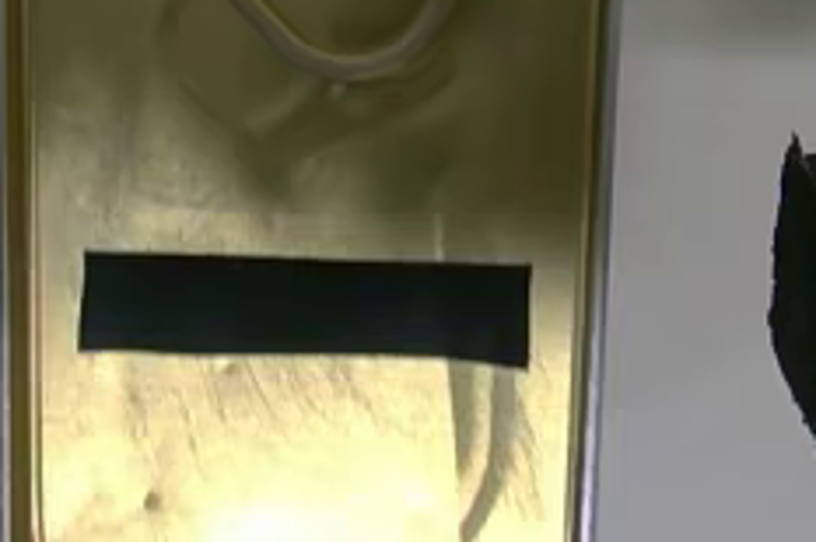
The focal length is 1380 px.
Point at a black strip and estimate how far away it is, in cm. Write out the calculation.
Position in the image: (148, 302)
Opposite edges: (85, 298), (526, 316)
Apparent span = √((526 − 85)² + (316 − 298)²) = 441 px
Real span ≈ 4.2 cm
Distance from the camera = focal length × real span ÷ apparent span = 1380 × 4.2 ÷ 441 = 13.1 cm
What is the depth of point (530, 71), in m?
0.125
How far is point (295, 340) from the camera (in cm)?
13.1
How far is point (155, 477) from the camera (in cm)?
13.4
